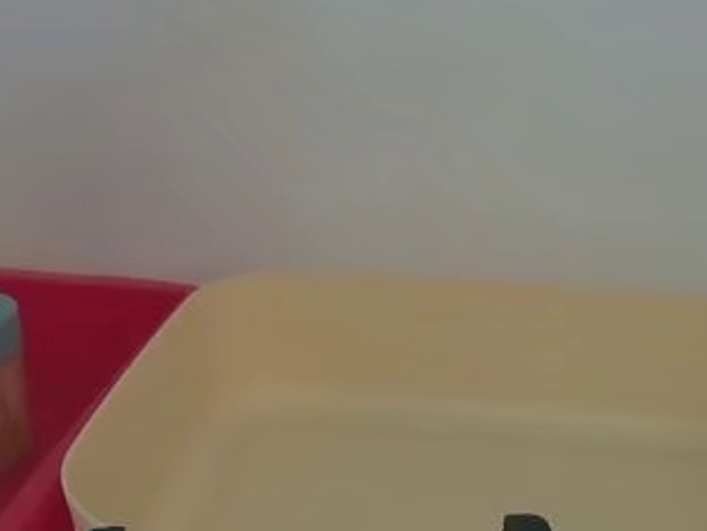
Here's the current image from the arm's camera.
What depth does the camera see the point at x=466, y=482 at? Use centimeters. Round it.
Approximately 43 centimetres
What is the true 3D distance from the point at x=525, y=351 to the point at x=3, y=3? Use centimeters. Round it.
Approximately 35 centimetres
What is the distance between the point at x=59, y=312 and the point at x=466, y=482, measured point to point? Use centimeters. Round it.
Approximately 24 centimetres
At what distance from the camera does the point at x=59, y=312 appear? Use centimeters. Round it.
Approximately 48 centimetres
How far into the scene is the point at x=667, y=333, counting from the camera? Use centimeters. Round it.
Approximately 47 centimetres
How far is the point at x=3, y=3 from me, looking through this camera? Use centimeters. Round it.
Approximately 50 centimetres
